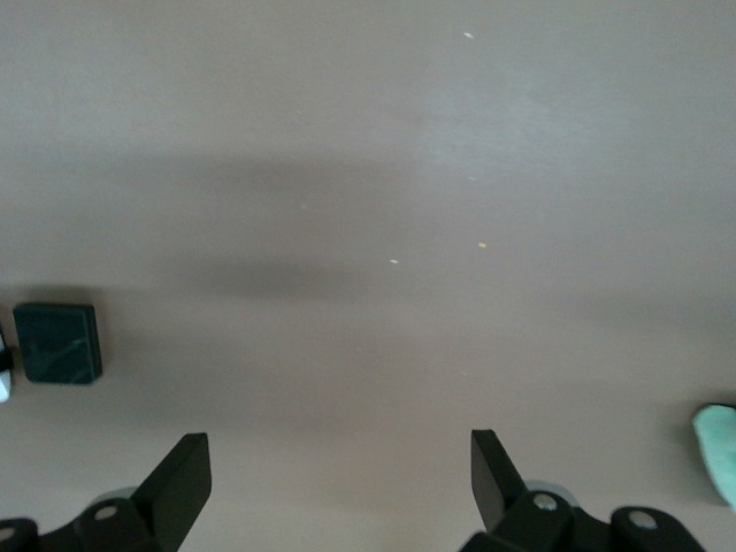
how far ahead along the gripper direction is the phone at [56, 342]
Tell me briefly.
Approx. 27.5 cm.

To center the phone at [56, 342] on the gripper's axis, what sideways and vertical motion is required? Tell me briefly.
Go 29.9 cm left and 3.6 cm down.

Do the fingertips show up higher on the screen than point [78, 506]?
Yes.

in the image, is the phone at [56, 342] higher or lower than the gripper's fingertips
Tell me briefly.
The phone at [56, 342] is higher in the image.

